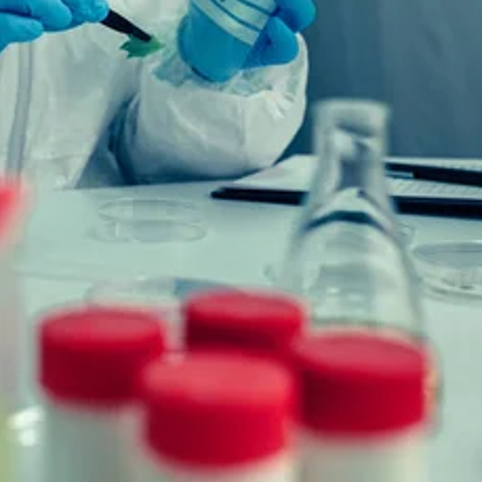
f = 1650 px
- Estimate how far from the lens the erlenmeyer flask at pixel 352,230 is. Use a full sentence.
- The z-distance from the camera to the erlenmeyer flask at pixel 352,230 is 0.758 m.
